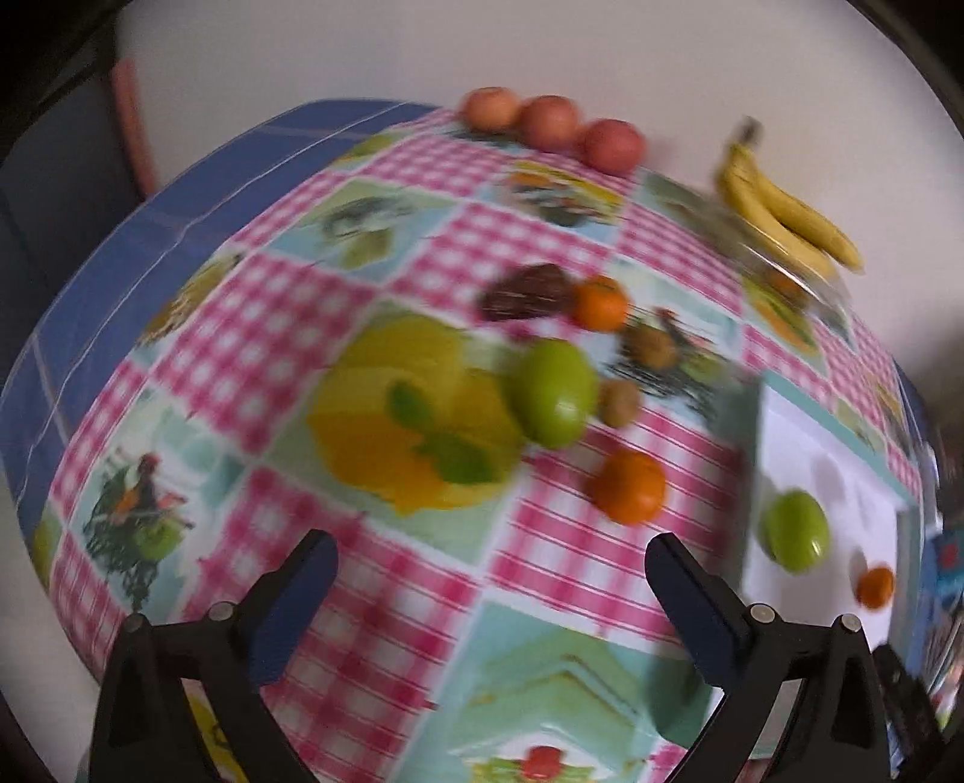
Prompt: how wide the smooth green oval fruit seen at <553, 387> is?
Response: I'd put it at 41 mm.

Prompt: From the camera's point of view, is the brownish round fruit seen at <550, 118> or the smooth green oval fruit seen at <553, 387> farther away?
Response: The brownish round fruit lies farther out.

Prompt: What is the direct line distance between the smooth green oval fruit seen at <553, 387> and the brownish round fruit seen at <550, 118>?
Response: About 349 mm, straight-line.

